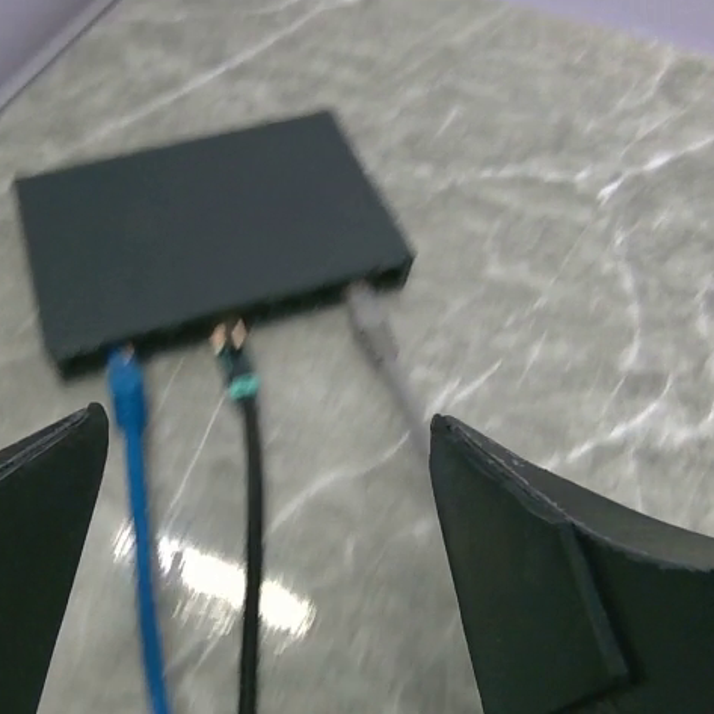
**From this vantage point, how far off is the blue connector at 126,378 (centimeters)?**
22.9

**tcp to the squarer black slab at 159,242 along the approach axis, how far
In centimeters, please.**
11.7

**Is the target, the blue connector at 126,378, left or right of where the fingers are?**
left

**Test item: indicate whether the squarer black slab is located left or right of the gripper.**
left

